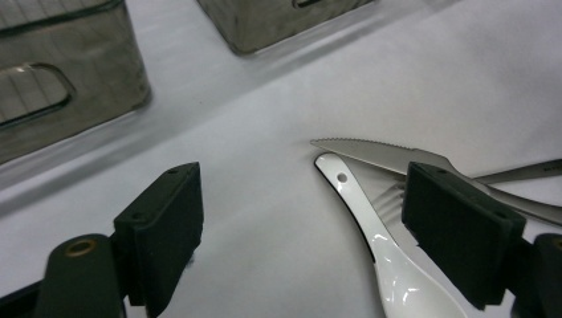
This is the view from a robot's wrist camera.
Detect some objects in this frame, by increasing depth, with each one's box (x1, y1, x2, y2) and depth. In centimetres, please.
- clear gray plastic bin: [0, 0, 150, 163]; 11.0 cm
- clear gray plastic bin: [197, 0, 374, 54]; 16.7 cm
- white spoon: [315, 154, 467, 318]; 16.9 cm
- silver knife: [311, 139, 562, 225]; 18.1 cm

